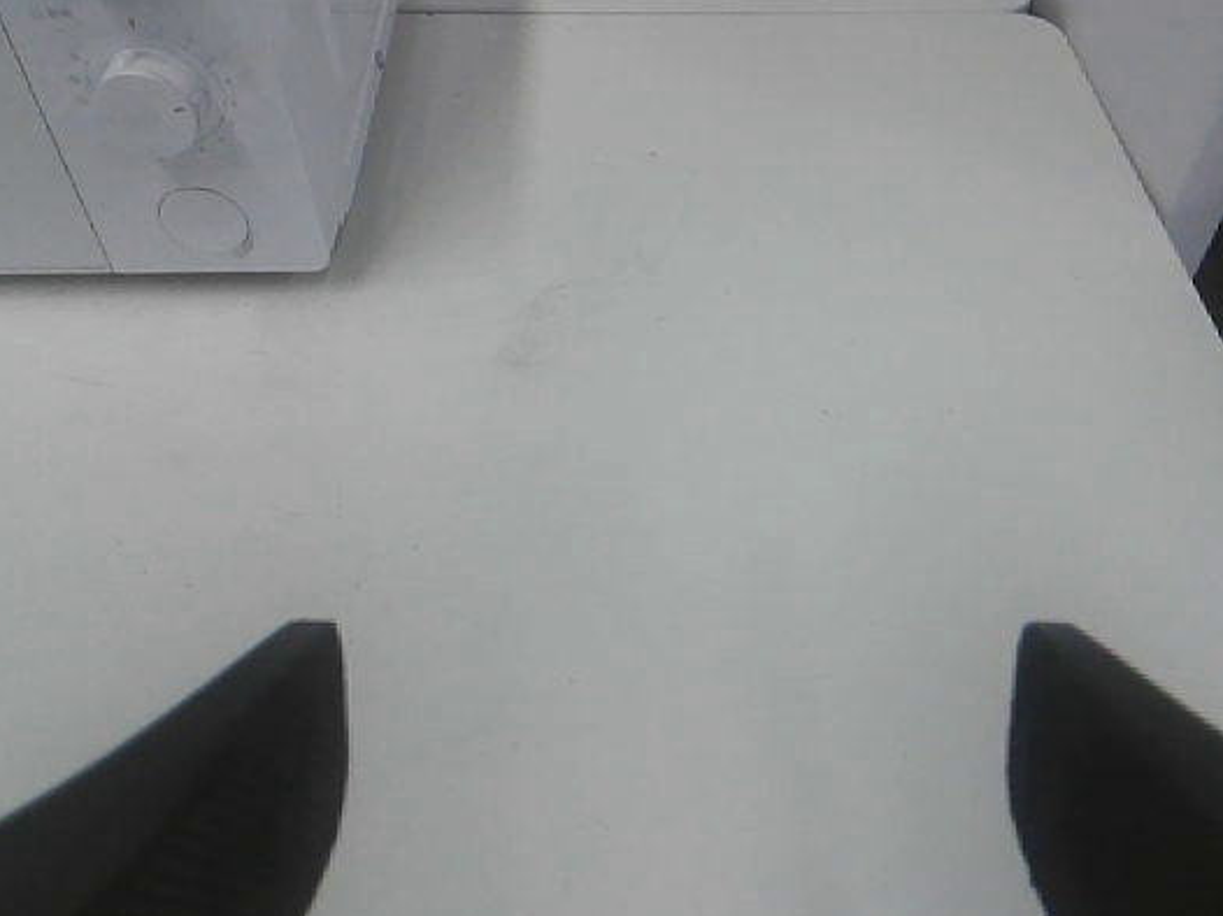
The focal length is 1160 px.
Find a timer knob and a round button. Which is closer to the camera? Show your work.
Timer knob: pixel (154, 108), depth: about 43.0 cm
Round button: pixel (205, 222), depth: about 49.0 cm
Comparison: 43.0 < 49.0
Closer to the camera: timer knob
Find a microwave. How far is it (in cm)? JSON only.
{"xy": [163, 49], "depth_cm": 43.1}
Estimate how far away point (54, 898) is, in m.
0.07
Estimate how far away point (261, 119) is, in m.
0.46
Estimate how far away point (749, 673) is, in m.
0.40
